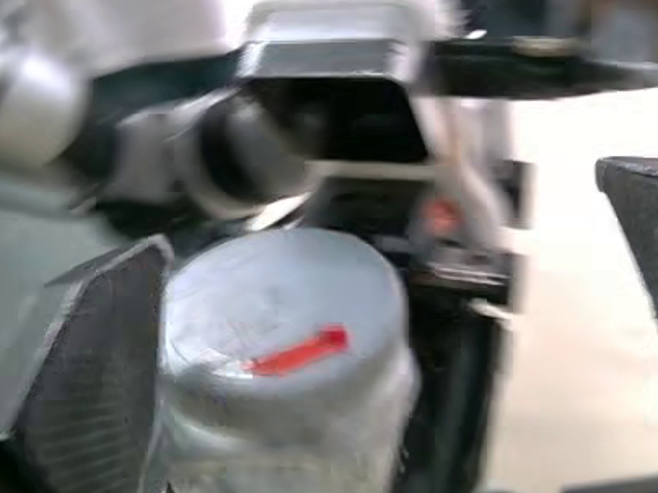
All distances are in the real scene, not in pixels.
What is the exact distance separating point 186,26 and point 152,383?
931 millimetres

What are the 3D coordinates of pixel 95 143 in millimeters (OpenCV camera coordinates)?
(-111, -49, 302)

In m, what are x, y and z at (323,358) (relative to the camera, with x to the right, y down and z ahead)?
(-0.001, 0.018, 0.104)

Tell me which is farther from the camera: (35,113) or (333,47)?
(35,113)

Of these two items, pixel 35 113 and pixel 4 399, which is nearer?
pixel 4 399

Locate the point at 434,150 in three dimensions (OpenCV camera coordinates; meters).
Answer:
(0.024, -0.022, 0.146)

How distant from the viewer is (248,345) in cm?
10.6

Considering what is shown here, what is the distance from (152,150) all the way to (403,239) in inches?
7.87

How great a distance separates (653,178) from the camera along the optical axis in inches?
3.36

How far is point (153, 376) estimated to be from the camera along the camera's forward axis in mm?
90

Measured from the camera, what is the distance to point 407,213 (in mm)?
149

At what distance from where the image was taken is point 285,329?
10.9 centimetres

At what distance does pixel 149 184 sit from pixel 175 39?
2.285ft

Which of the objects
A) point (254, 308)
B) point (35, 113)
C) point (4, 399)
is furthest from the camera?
point (35, 113)

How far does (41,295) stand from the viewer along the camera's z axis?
77 mm

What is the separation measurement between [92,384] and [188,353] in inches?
1.20

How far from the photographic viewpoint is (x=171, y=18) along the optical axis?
931mm

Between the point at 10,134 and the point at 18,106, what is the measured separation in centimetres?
1.3

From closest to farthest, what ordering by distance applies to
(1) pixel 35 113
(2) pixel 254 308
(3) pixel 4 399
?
(3) pixel 4 399, (2) pixel 254 308, (1) pixel 35 113

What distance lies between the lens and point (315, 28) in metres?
0.137

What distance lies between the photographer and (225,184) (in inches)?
11.94
